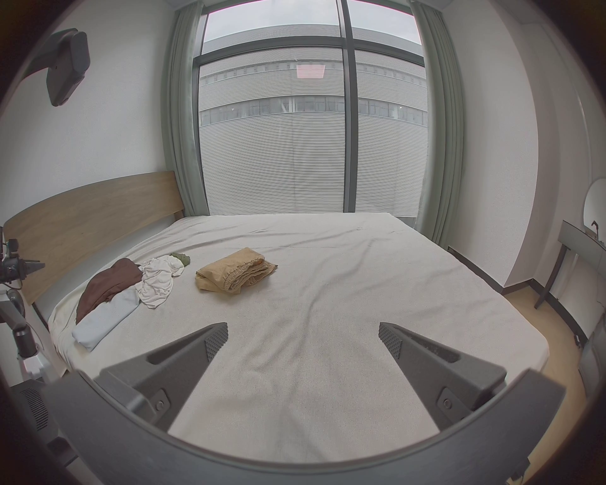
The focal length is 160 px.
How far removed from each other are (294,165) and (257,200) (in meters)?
0.465

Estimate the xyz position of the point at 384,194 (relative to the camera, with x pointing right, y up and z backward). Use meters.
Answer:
(0.749, 0.444, -1.353)

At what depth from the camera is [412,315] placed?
1.224ft

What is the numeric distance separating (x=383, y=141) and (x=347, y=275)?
4.156 feet

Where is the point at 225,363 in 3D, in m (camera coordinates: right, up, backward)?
(-0.167, -0.261, -0.282)

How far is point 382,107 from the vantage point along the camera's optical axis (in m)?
1.044

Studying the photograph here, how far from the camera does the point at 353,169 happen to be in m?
1.254

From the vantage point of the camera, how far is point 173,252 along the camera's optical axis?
733mm

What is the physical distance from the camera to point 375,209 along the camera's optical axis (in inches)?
55.85

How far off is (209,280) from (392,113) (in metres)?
1.735

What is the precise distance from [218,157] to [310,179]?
2.924 feet

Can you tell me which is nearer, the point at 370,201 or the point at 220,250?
the point at 220,250

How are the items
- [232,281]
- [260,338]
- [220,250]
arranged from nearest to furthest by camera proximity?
1. [260,338]
2. [232,281]
3. [220,250]

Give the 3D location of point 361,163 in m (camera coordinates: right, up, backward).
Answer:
(0.501, 0.675, -1.263)

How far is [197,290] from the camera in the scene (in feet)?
1.635

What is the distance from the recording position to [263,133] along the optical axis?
125.2cm

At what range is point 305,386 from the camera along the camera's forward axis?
9.68 inches

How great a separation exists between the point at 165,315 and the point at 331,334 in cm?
49.1

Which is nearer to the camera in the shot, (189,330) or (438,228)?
(189,330)

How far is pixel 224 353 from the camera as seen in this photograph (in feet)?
1.005

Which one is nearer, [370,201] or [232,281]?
[232,281]

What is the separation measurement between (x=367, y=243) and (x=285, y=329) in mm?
602

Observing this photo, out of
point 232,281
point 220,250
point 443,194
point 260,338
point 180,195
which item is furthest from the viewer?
point 180,195
